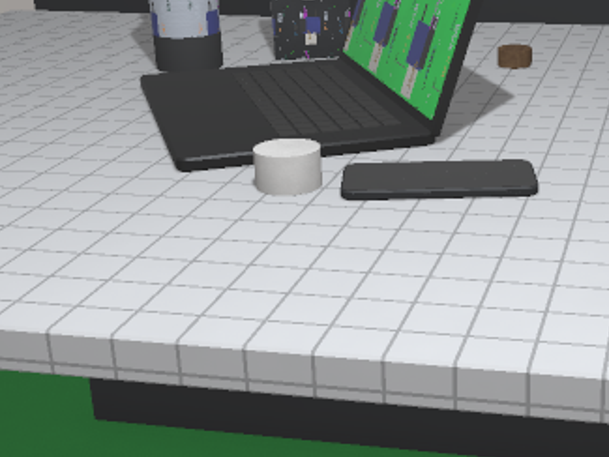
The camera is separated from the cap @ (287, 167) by 89.7 cm.
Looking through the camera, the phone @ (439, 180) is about 89.4 cm away.
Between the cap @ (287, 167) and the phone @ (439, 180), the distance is 11.8 cm.
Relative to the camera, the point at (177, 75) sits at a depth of 126.4 cm.
